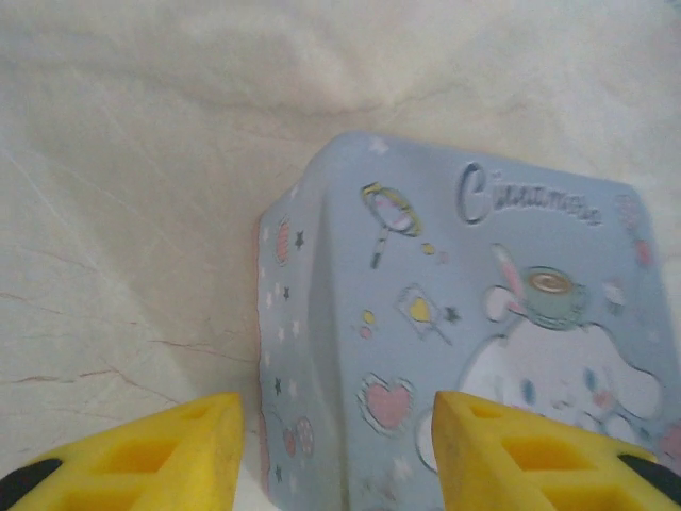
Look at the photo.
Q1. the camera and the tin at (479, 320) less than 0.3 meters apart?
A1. Yep.

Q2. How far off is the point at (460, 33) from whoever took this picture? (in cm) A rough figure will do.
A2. That's 28 centimeters.

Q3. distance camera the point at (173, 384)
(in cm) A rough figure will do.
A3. Looks like 15 centimeters.

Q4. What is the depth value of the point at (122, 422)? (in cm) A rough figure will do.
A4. 15 centimeters.

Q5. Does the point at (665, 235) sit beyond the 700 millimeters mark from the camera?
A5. Nope.

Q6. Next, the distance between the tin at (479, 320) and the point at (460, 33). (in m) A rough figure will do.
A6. It comes to 0.23 meters.

